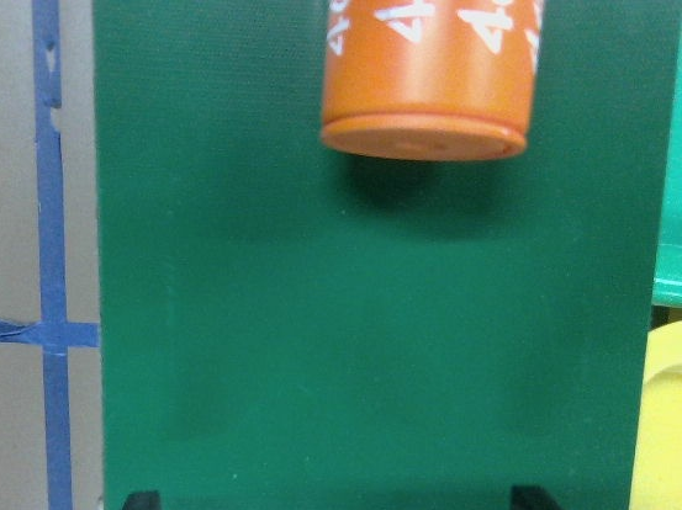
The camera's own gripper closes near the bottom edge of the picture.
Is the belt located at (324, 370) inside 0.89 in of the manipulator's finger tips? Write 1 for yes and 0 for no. 0
